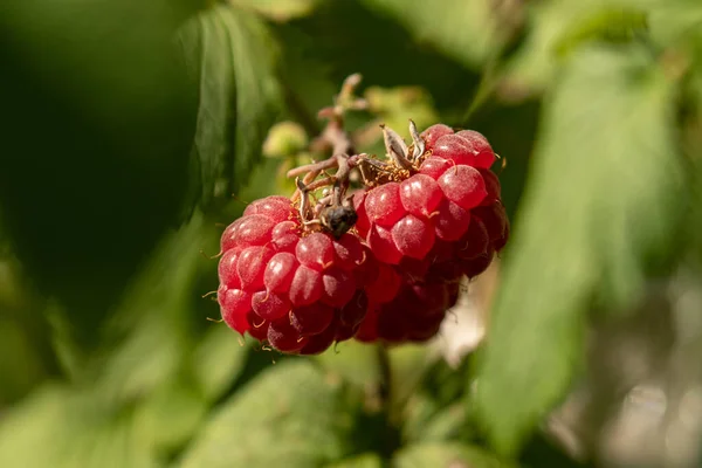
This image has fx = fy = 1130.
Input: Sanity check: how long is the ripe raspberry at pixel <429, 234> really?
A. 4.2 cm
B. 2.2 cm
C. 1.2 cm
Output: B
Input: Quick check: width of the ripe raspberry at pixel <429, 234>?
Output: 1.4 cm
